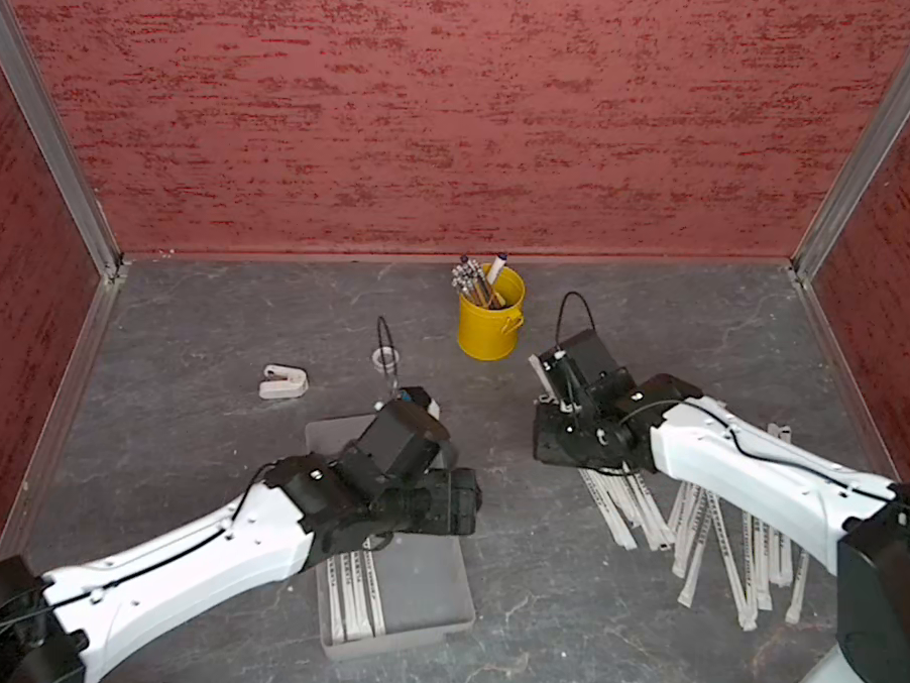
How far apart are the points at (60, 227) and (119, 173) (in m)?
0.124
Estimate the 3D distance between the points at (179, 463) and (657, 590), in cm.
63.9
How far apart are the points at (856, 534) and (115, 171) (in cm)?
107.6
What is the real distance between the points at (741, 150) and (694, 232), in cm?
17.1
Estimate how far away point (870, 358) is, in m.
1.110
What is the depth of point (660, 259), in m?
1.257
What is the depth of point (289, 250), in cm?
126.5
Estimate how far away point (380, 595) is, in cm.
87.0
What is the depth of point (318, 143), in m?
1.089
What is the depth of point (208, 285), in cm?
120.0
